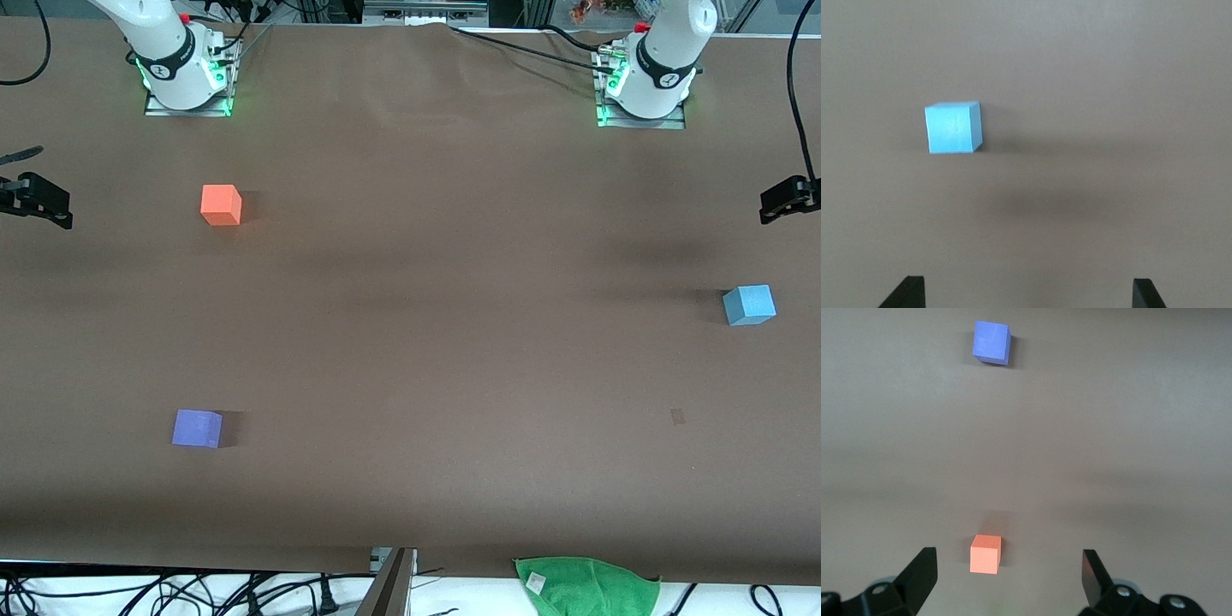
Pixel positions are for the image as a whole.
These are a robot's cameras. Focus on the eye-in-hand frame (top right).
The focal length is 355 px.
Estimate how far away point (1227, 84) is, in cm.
48.3
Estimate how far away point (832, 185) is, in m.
0.54
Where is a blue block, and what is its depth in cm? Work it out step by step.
Position in the image: (952, 127)
Endpoints: (926, 130), (982, 125)
Size in pixels = √((982 - 926)² + (130 - 125)²) = 56 px
Real size ≈ 7.5 cm
Distance = focal length × real size / size in pixels = 355 × 7.5 / 56 = 47.5 cm
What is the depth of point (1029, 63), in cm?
48.3
